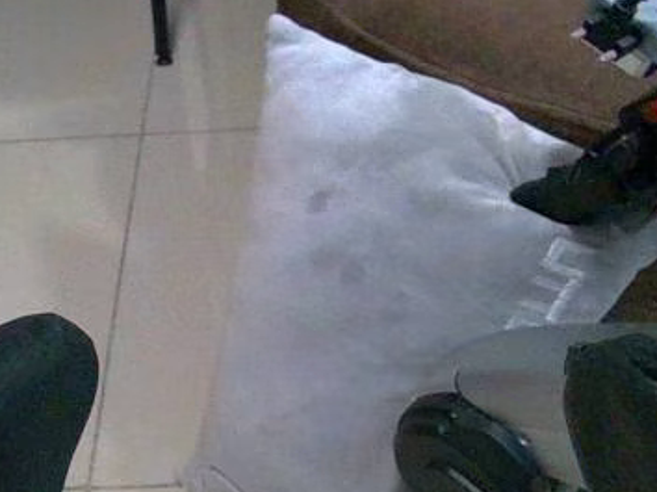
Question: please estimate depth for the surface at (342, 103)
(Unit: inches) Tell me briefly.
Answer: 19.1 inches.

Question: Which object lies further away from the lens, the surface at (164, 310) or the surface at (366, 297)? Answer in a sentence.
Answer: The surface at (164, 310) sits farther back.

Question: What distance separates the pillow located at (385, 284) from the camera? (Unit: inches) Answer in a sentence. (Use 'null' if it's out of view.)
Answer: It's about 18.3 inches away.

